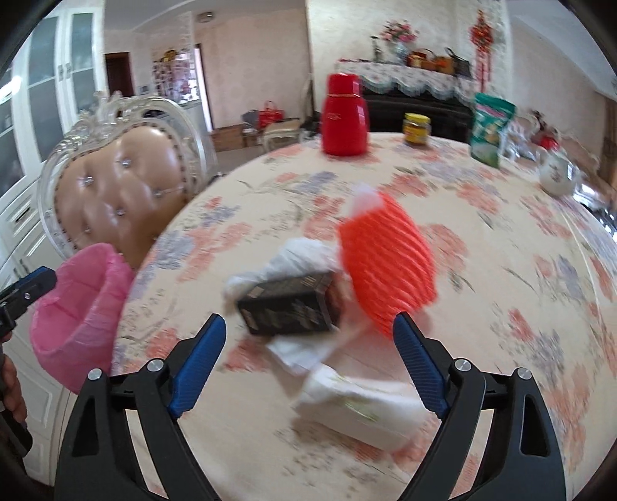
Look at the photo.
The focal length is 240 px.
Q1. How far is the spot at (420, 114) from me, looking through this camera? A rough figure will do.
A1. Approximately 1.8 m

Q2. At what distance from the camera does the spot at (157, 178) appear? A rough figure will do.
A2. Approximately 0.5 m

Q3. How far into the scene is the spot at (272, 78), counting from the camera? A rough figure will do.
A3. Approximately 3.0 m

Q4. Give me the depth of the spot at (311, 204). A rough figure will do.
A4. Approximately 0.4 m

Q5. Which lies at a shorter distance from the camera: the spot at (359, 387) or the spot at (241, 163)?
A5. The spot at (359, 387)

Q6. Find the depth of the spot at (259, 133). A rough figure will do.
A6. Approximately 3.4 m

Q7. What's the length of the vector from the spot at (420, 114) to the spot at (359, 387)? A rough figure will do.
A7. Approximately 2.5 m

Q8. Please give distance of the spot at (241, 163) from the spot at (157, 178). A rough figure will do.
A8. Approximately 2.8 m

